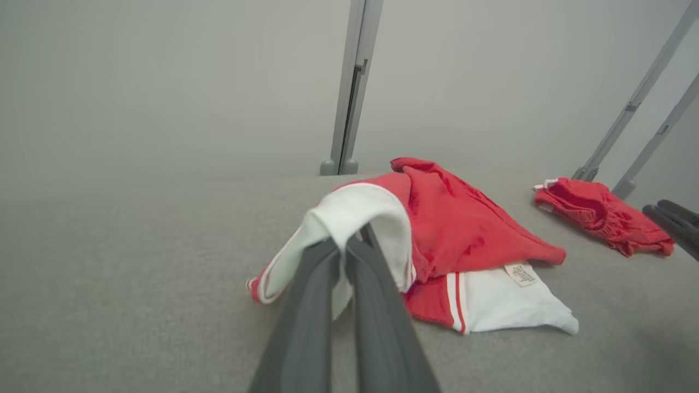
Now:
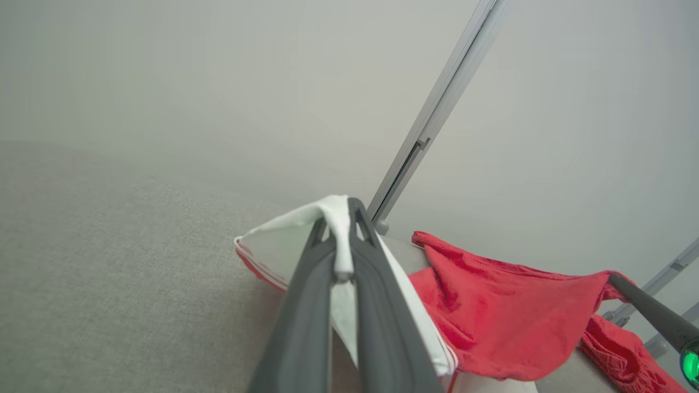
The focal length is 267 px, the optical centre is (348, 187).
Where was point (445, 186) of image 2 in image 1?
[399, 104]
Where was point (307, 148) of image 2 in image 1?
[245, 113]
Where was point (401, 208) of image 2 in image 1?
[364, 140]
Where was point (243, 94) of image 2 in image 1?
[150, 78]
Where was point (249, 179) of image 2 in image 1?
[201, 166]
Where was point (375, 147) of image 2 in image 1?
[314, 87]
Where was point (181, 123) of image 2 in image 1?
[100, 134]
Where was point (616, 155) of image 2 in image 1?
[555, 16]
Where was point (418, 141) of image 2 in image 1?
[356, 65]
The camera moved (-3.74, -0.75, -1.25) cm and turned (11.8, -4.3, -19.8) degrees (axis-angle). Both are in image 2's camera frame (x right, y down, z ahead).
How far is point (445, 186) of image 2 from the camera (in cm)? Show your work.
Match in image 1: (399, 104)
Lens distortion: small
Corrected for the turn = (399, 104) rotated by (-11.8, 4.3, 19.8) degrees = (433, 184)
Parallax in x = 433 - 445 = -12 px
Pixels from centre = 433 - 348 = 85 px
Depth = (focal length · move right - pixels from centre · move ahead) / parallax = (267 · (-3.74) - 85 · (-1.25)) / (-12) = (-998.58 - (-106.25)) / (-12) = -892.33 / (-12) = 74.4 cm
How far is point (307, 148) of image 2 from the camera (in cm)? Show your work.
Match in image 1: (245, 113)
Lens distortion: small
Corrected for the turn = (245, 113) rotated by (-11.8, 4.3, 19.8) degrees = (291, 145)
Parallax in x = 291 - 307 = -16 px
Pixels from centre = 291 - 348 = -57 px
Depth = (focal length · move right - pixels from centre · move ahead) / parallax = (267 · (-3.74) - (-57) · (-1.25)) / (-16) = (-998.58 - 71.25) / (-16) = -1069.83 / (-16) = 66.9 cm
